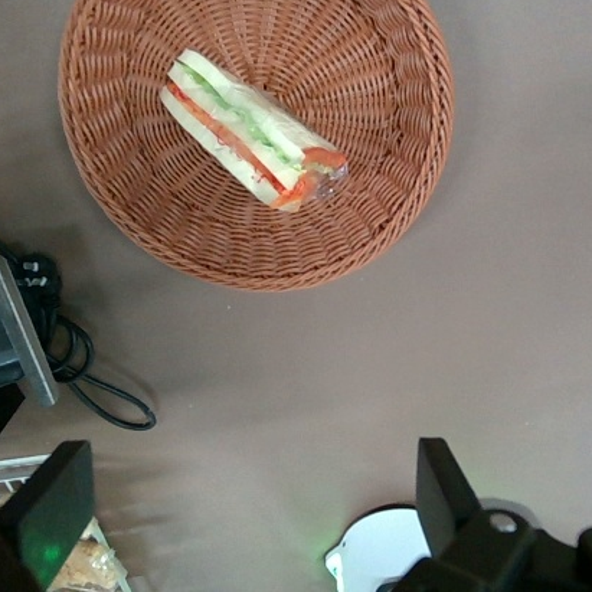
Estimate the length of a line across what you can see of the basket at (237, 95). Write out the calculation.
Actual size ≈ 28.9 cm
Edges: (59, 95), (451, 95)
Apparent size = 451 - 59 = 392 px
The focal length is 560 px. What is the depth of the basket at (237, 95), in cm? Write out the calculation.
Depth = focal length · actual size / apparent size = 560 · 28.9 / 392 = 41.3 cm
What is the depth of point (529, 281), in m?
0.544
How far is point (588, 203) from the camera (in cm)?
50.6
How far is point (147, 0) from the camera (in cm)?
41.5
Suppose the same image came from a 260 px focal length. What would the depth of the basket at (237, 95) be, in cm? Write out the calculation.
Depth = focal length · actual size / apparent size = 260 · 28.9 / 392 = 19.2 cm
